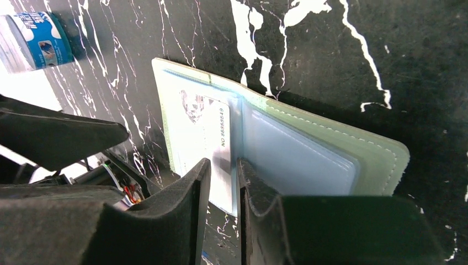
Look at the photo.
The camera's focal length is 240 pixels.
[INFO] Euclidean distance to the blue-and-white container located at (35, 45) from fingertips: 0.29 m.
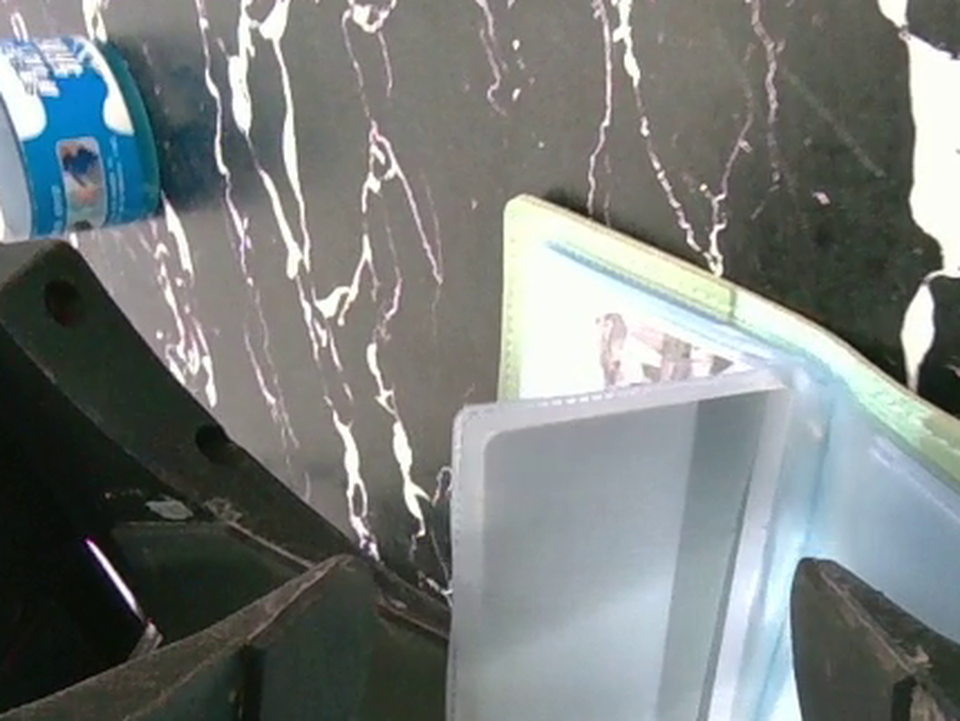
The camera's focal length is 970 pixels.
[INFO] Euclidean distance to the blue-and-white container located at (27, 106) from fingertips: 0.27 m.
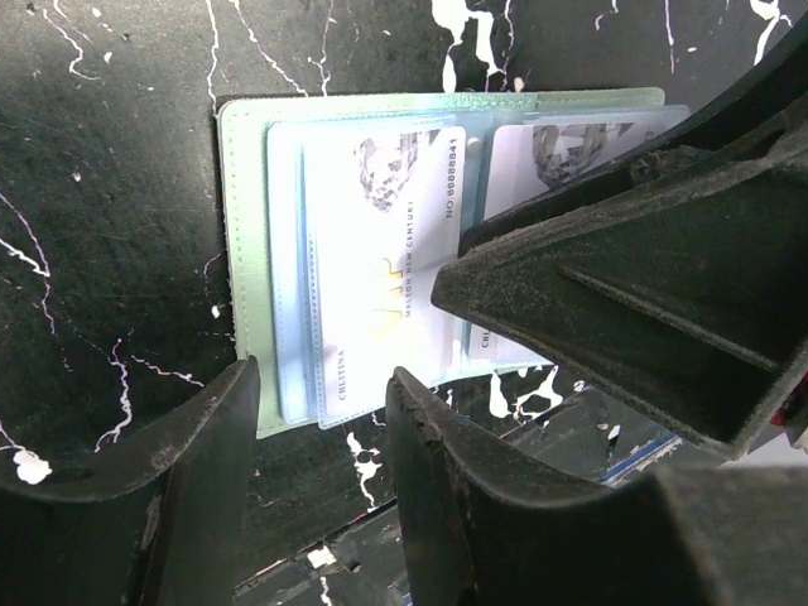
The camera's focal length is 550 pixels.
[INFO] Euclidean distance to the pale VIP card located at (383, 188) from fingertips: 0.06 m.
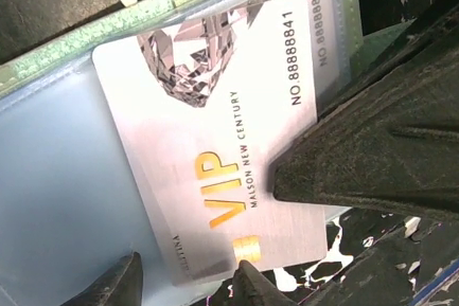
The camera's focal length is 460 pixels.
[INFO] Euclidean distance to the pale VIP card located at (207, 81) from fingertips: 0.06 m.
